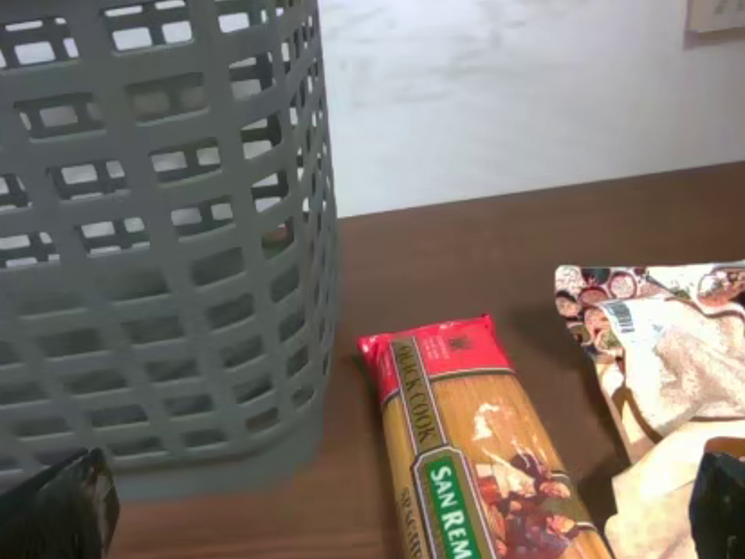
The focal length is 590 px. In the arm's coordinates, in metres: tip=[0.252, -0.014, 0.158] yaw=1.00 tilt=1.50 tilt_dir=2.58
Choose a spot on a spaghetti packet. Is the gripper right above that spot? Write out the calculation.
Spaghetti packet: at (500, 534)
Going straight down, the gripper lands: below the image
Offset right in the image ≈ 0.022 m
Offset up in the image ≈ 0.090 m
Image right, in the arm's axes = (cos(yaw), sin(yaw)) = (cos(1.00), sin(1.00)) = (0.540, 0.841)
Image up, in the arm's axes = (-sin(yaw), cos(yaw)) = (-0.841, 0.540)
Move = offset right × image right + offset up × image up = 0.022 × (0.540, 0.841) + 0.090 × (-0.841, 0.540) = (-0.064, 0.067) m
Goal = tip + move = (0.252, -0.014) + (-0.064, 0.067) = (0.188, 0.053) m
Distance to move = √((-0.064)² + 0.067²) = 0.093 m
Lined up (within 0.02 m)? 0.093 ≥ 0.02, so no
